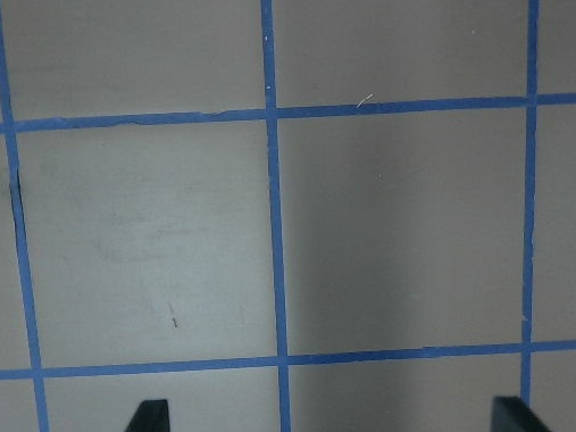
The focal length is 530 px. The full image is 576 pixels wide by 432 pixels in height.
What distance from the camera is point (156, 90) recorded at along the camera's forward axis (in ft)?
1.576

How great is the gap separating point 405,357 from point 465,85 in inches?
10.48

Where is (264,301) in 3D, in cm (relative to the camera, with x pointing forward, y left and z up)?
(50.9, 2.3, -8.3)

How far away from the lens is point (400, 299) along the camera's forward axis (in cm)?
51.1

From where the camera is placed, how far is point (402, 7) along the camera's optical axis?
0.474 meters

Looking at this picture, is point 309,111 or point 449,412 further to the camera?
point 449,412

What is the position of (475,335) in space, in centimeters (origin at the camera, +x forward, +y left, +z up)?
(51.7, -18.4, -11.8)

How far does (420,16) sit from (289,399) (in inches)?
15.15

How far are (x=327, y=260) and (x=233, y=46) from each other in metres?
0.217

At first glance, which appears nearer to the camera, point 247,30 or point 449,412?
point 247,30

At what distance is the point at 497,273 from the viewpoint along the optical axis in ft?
1.669

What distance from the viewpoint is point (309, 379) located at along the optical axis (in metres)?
0.520

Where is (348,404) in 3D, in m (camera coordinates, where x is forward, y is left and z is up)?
(0.524, -0.060, -0.188)

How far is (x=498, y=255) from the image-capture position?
50.6 cm

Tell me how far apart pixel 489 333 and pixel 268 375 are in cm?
22.1

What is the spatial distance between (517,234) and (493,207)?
36 mm

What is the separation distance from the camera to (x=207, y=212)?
496 millimetres

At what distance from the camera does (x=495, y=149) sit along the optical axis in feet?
1.616

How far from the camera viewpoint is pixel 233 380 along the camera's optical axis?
51.9 cm

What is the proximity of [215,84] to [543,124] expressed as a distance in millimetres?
307
